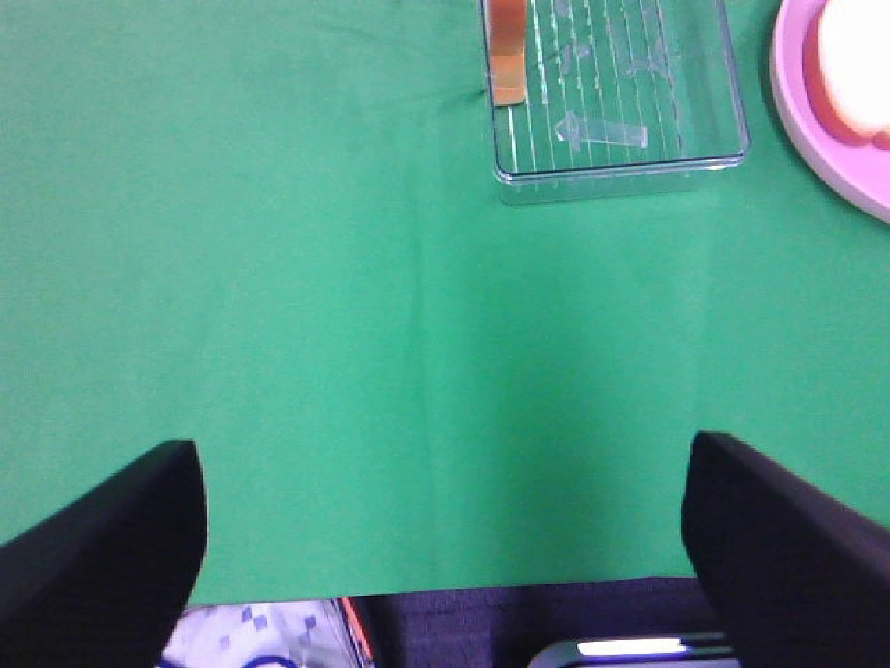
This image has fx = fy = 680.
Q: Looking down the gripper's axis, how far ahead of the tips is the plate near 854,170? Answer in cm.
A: 28.9 cm
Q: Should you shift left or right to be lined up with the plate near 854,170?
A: right
